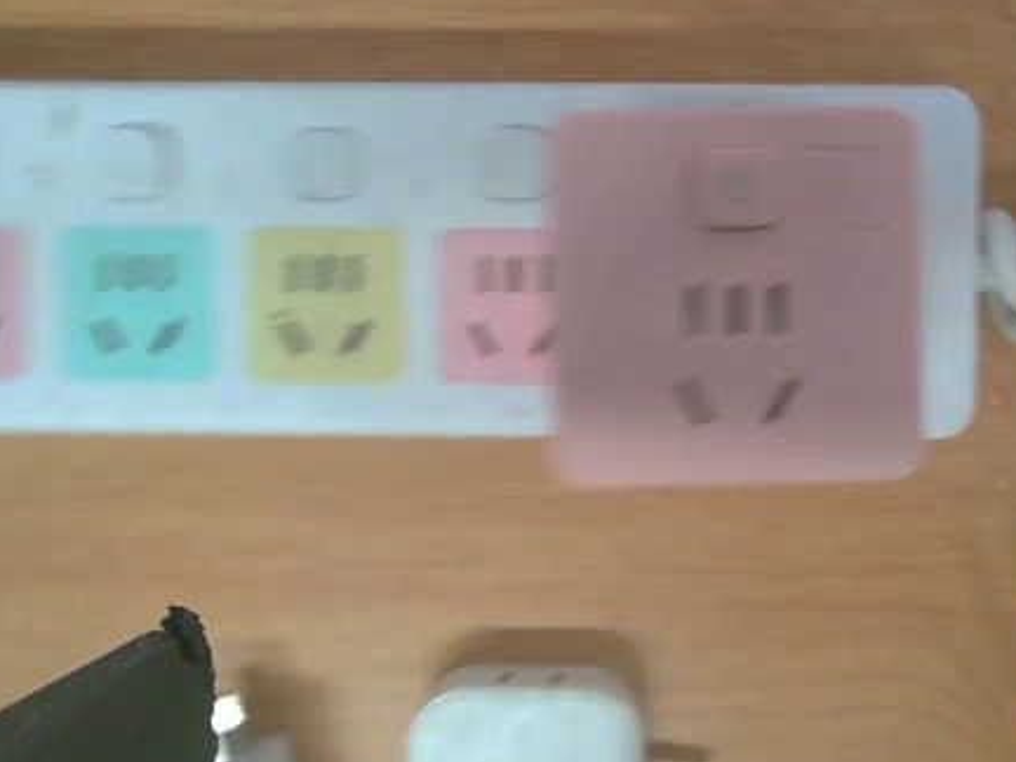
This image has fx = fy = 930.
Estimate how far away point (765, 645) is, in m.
0.23
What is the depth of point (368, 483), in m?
0.23
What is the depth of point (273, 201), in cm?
20.3
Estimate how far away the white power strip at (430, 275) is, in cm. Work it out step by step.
True span: about 7.7 cm
Endpoints: (430, 83), (430, 433)
Span in the image = 433 - 83 = 350 px
Distance from the camera = focal length * true span / span in the image = 930 * 7.7 / 350 = 20.5 cm
